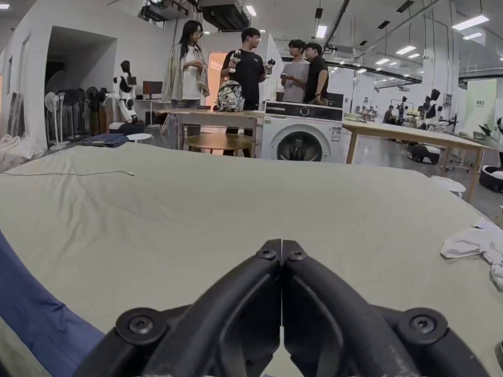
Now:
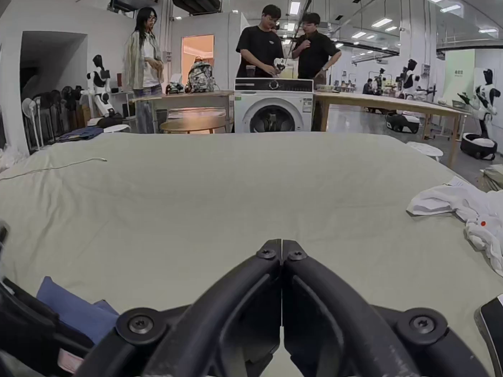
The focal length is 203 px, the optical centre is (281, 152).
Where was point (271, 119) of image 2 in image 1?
[296, 144]
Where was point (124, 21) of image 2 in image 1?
[154, 30]
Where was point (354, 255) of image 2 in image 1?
[397, 298]
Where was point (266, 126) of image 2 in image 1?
[291, 150]
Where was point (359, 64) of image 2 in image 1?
[381, 90]
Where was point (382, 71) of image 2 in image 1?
[405, 99]
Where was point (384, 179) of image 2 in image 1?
[418, 220]
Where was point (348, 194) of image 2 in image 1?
[387, 236]
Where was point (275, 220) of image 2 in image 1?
[321, 261]
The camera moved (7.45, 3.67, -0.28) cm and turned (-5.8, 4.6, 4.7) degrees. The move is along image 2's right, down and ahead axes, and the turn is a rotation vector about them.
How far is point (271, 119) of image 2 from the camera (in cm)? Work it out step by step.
Match in image 1: (296, 144)
Lens distortion: small
Without the rotation = (296, 144) rotated by (5.8, -4.6, -4.7) degrees = (278, 123)
Parallax in x = 278 - 271 = 7 px, too small to triangulate
Depth ≈ 154.2 cm
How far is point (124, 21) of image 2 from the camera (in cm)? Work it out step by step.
Match in image 1: (154, 30)
Lens distortion: too large to triangulate
Depth ≈ 387.5 cm
